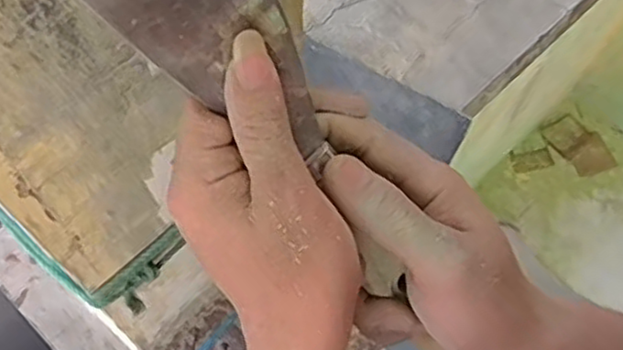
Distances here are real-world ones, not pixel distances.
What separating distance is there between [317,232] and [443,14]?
0.575m

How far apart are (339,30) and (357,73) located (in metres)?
0.060

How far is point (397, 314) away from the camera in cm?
29.3

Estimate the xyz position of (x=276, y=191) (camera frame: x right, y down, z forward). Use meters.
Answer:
(-0.012, 0.006, 0.242)

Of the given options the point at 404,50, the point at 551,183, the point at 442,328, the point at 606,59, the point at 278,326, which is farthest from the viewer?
the point at 551,183

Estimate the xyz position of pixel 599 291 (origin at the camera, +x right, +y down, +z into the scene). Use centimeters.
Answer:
(65.8, 26.5, 162.1)

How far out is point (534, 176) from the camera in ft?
5.532

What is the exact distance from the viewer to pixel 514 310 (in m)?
0.283

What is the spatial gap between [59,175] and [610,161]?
1.646 m

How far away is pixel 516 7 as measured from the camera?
0.781m

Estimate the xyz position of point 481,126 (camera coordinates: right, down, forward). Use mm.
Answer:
(399, -114, 1626)

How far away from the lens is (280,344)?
0.252 metres

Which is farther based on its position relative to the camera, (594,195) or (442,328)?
(594,195)

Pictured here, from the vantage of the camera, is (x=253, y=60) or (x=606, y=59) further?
(x=606, y=59)

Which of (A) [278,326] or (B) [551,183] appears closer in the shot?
(A) [278,326]

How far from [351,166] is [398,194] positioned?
0.022 m

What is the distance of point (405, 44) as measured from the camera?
0.744m

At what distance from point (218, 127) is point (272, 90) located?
0.081ft

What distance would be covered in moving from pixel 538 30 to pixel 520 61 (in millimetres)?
43

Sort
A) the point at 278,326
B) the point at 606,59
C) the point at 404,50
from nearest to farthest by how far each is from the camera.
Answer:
the point at 278,326
the point at 404,50
the point at 606,59

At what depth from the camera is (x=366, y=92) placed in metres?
0.712

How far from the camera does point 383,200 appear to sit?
266 mm

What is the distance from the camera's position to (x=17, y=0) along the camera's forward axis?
0.728 feet
